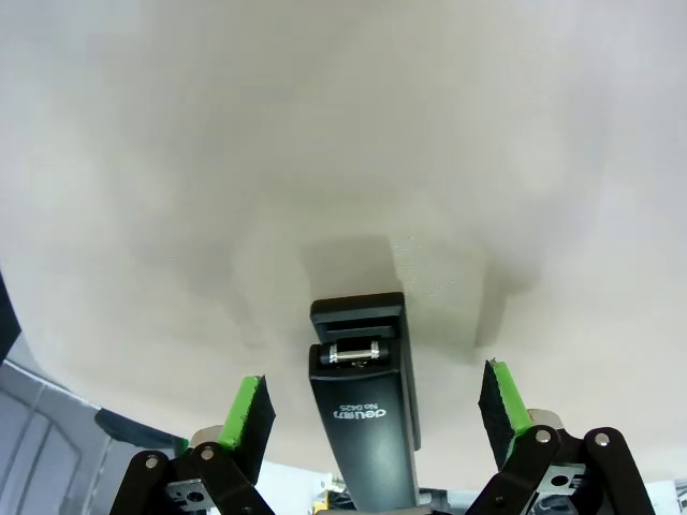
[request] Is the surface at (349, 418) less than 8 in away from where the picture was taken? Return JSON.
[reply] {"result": true}
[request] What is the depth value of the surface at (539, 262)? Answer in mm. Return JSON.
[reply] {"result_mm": 121}
